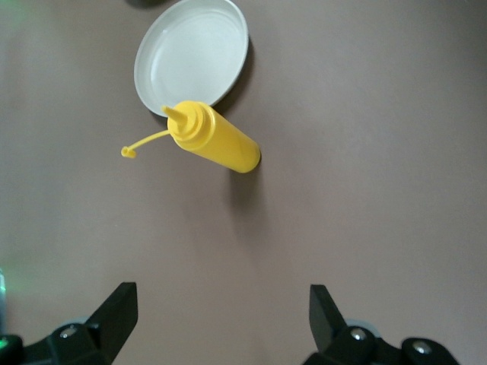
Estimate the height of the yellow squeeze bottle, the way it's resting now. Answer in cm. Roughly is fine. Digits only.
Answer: 15
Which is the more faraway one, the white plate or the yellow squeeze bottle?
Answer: white plate
